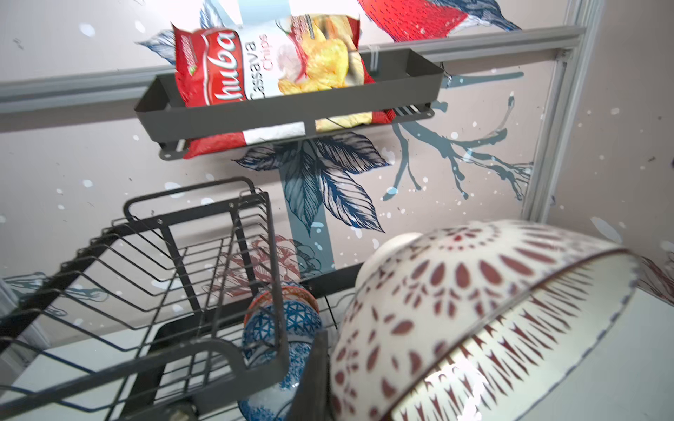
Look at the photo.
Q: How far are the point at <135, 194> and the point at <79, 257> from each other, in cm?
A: 23.0 cm.
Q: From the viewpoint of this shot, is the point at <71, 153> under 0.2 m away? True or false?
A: False.
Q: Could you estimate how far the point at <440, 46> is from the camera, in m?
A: 0.420 m.
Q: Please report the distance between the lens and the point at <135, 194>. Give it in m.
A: 0.448 m.
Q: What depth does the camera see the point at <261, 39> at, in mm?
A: 318 mm.
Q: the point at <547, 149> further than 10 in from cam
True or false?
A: True.
